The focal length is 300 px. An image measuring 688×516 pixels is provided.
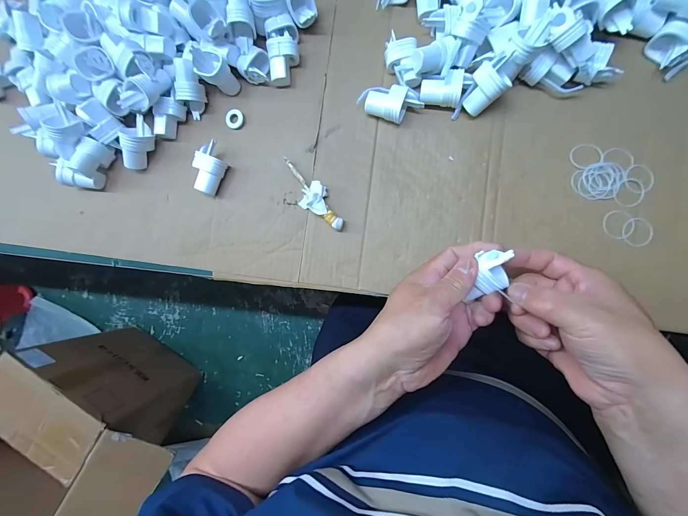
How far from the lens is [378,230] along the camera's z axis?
1.149ft

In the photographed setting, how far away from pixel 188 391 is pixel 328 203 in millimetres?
1085

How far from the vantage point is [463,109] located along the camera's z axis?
1.101 ft

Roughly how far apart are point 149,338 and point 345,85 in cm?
115.2

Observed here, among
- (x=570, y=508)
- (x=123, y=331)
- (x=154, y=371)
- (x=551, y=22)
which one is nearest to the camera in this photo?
(x=570, y=508)

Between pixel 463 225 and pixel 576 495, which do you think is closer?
pixel 576 495

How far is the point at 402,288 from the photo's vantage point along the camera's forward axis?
26.2 cm

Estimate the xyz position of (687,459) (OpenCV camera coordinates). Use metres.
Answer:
(0.230, 0.135, 0.201)

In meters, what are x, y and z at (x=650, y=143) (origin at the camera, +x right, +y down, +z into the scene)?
(0.328, -0.123, 0.320)

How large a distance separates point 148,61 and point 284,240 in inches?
9.78

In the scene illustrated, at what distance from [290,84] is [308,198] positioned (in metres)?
0.146

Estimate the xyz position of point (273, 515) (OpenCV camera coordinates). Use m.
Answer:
(-0.052, 0.190, 0.221)

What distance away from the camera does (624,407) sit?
220mm

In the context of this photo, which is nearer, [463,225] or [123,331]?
[463,225]

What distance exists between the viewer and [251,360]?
110.0 cm

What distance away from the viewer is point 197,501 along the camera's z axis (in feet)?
0.858

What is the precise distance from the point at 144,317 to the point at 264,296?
48.5 cm

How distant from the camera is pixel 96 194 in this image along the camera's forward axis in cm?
39.3

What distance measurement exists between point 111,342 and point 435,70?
3.896ft

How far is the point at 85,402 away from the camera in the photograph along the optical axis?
0.758 meters

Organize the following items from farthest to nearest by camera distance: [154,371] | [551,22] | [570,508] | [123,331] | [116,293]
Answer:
[116,293], [123,331], [154,371], [551,22], [570,508]

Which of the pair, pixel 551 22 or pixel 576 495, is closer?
pixel 576 495

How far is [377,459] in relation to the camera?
279 millimetres
